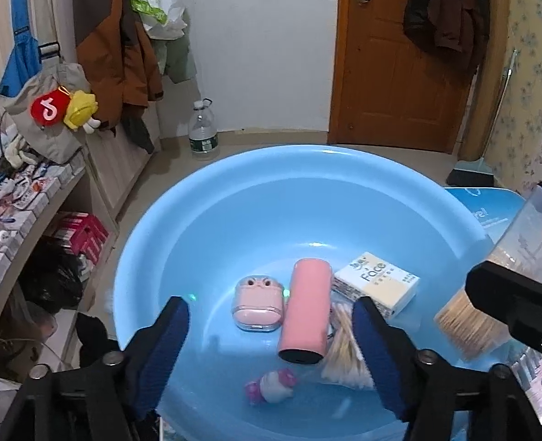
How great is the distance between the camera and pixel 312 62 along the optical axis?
1.31m

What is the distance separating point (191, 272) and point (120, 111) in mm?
852

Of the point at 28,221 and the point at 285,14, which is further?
the point at 285,14

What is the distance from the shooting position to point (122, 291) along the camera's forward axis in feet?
0.46

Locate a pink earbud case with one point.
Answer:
(258, 303)

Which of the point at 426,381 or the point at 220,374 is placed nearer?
the point at 426,381

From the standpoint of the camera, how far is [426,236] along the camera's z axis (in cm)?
21.6

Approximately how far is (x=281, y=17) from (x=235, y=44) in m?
0.27

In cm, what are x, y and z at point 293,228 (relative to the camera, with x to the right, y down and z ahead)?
(2.2, 0.8, 27.2)

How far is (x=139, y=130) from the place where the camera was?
1115 millimetres

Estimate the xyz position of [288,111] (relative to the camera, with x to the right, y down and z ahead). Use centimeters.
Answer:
(9.8, -61.4, 151.1)

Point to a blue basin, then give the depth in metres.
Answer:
(162, 255), 0.185 metres

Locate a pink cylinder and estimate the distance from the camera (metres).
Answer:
[306, 313], 0.202 metres

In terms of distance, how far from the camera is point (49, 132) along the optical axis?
2.001 ft

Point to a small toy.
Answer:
[271, 386]

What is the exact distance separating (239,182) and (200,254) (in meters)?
0.07

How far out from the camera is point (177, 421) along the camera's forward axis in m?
0.09

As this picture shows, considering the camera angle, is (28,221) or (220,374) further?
(28,221)

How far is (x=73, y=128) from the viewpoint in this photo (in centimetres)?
64.2

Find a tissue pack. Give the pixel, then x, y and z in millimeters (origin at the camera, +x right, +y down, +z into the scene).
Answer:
(377, 283), at (88, 52, 217)

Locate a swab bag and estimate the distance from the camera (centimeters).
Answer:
(345,351), 17.4 centimeters

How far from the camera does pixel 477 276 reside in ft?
0.25

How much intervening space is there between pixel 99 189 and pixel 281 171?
94.9 cm
